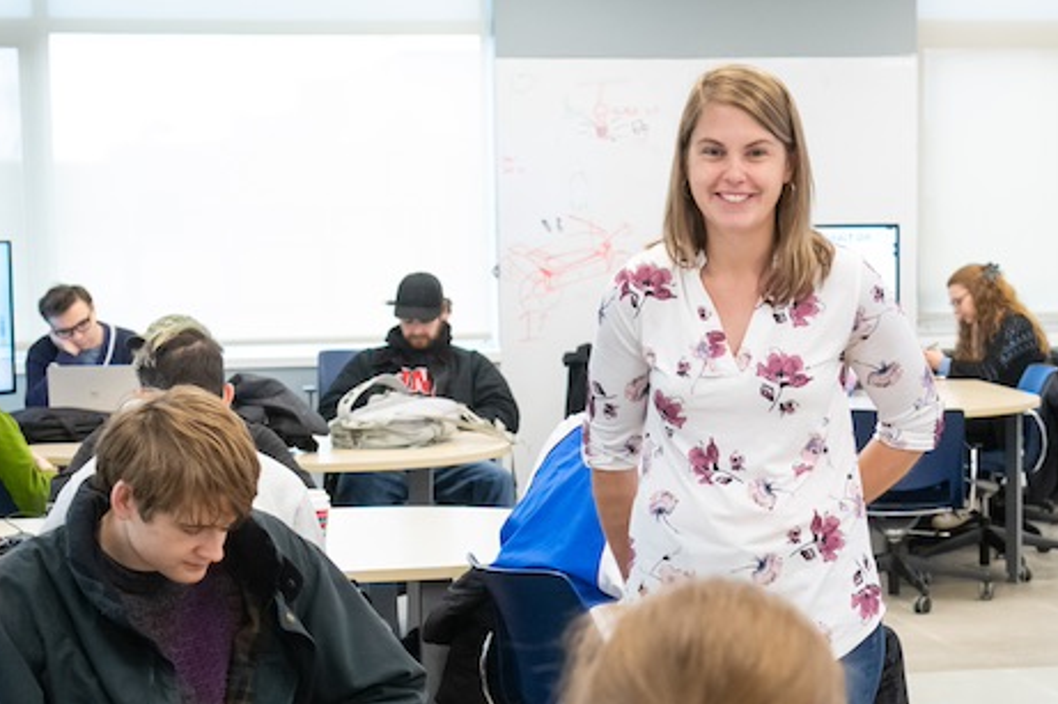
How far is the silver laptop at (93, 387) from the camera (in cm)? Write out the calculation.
Endpoints: (47, 389), (138, 389)
Real size ≈ 31.1 cm
Apparent size = 138 - 47 = 91 px
Focal length ≈ 2260 px
Depth = focal length * real size / apparent size = 2260 * 31.1 / 91 = 772.4 cm
